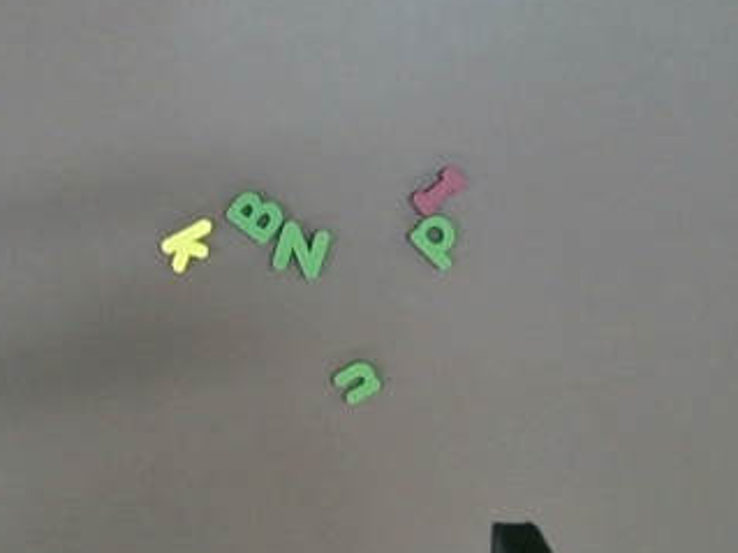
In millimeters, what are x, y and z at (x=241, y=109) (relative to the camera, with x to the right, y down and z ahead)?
(-78, -101, 535)

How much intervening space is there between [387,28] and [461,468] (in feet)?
0.947

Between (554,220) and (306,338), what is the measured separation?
6.79 inches

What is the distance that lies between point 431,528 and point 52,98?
372 mm

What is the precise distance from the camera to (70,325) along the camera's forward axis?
55.5 cm

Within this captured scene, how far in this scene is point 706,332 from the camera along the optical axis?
601 millimetres

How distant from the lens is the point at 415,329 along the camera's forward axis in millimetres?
580

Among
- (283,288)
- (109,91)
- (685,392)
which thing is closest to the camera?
(109,91)

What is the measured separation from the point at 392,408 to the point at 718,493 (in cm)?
23.0

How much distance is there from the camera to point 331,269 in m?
0.565

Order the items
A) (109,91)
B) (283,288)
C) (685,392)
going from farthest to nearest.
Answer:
(685,392) → (283,288) → (109,91)

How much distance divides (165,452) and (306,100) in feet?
0.803

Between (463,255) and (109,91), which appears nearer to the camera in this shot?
(109,91)

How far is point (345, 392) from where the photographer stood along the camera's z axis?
1.918 ft

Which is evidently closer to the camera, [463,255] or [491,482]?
[463,255]

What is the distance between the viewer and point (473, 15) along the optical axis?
21.11 inches

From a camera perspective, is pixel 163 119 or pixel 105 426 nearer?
pixel 163 119

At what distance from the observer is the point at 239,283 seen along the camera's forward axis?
0.561m

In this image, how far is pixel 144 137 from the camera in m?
0.532

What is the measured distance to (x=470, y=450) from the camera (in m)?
0.604

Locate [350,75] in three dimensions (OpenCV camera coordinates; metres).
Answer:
(-0.012, -0.122, 0.537)

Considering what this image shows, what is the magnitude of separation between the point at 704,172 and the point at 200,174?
12.37 inches

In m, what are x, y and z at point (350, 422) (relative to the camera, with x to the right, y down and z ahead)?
(-0.013, 0.094, 0.591)
